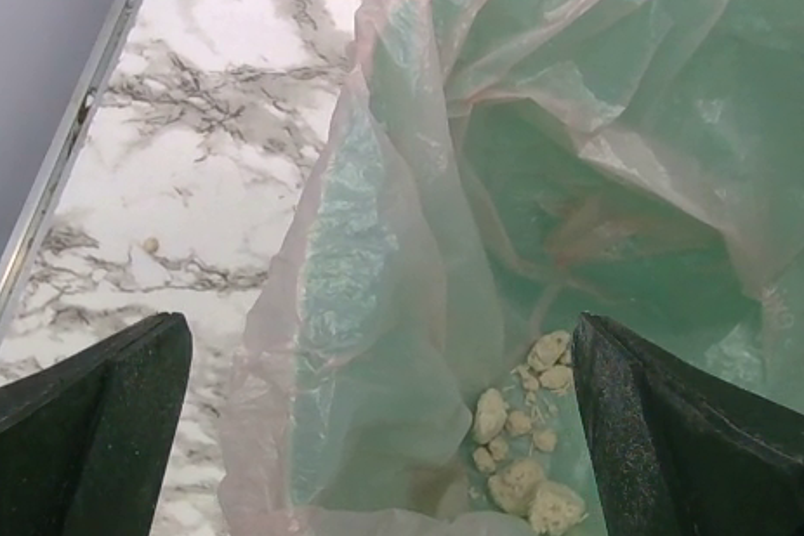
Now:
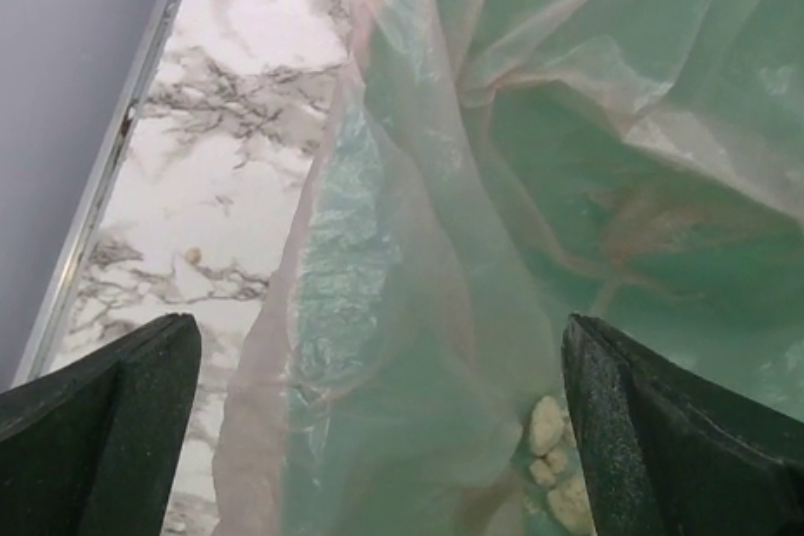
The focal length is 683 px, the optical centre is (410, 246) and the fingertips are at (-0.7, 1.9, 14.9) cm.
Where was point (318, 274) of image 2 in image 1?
[326, 256]
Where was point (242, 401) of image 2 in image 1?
[249, 369]
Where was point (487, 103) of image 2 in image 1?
[465, 114]
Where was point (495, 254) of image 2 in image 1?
[467, 250]
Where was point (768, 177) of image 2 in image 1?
[700, 194]
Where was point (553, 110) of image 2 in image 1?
[518, 124]
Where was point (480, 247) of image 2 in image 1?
[456, 242]
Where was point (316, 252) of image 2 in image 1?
[324, 236]
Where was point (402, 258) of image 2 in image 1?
[398, 245]
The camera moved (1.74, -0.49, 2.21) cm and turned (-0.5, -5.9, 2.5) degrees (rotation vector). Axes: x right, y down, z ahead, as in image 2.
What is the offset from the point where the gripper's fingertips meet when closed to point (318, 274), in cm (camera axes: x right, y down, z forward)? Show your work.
In image 1: (326, 256)
Lens distortion: small
With the camera's turn undone = (326, 256) rotated by (0.5, 5.9, -2.5) degrees = (397, 252)
Shift in x = 397 − 318 = 79 px
Pixels from centre = 397 − 410 = -13 px
Depth = (focal length × move right − pixels from centre × move ahead) ÷ shift = (683 × 1.74 − (-13) × 2.21) ÷ 79 = (1188.42 − (-28.73)) ÷ 79 = 1217.15 ÷ 79 = 15.4 cm
Right of the camera = (x − centre x) × depth ÷ focal length = (318 − 410) × 15.4 ÷ 683 = -2.1 cm
Down from the camera = (y − centre y) × depth ÷ focal length = (274 − 246) × 15.4 ÷ 683 = 0.6 cm
Offset = (right, down, depth) − fingertips = (-2.1, 0.6, 15.4) − (-0.7, 1.9, 14.9) = (-1.4, -1.3, 0.5) cm
Between the fingers? maybe
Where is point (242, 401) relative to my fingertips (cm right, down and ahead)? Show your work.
In image 1: (249, 369)
Lens distortion: small
With the camera's turn undone = (249, 369) rotated by (0.5, 5.9, -2.5) degrees = (327, 366)
Shift in x = 327 − 242 = 85 px
Pixels from centre = 327 − 410 = -83 px
Depth = (focal length × move right − pixels from centre × move ahead) ÷ shift = (683 × 1.74 − (-83) × 2.21) ÷ 85 = (1188.42 − (-183.43)) ÷ 85 = 1371.85 ÷ 85 = 16.1 cm
Right of the camera = (x − centre x) × depth ÷ focal length = (242 − 410) × 16.1 ÷ 683 = -4.0 cm
Down from the camera = (y − centre y) × depth ÷ focal length = (401 − 246) × 16.1 ÷ 683 = 3.7 cm
Offset = (right, down, depth) − fingertips = (-4.0, 3.7, 16.1) − (-0.7, 1.9, 14.9) = (-3.3, 1.8, 1.2) cm
Between the fingers? no
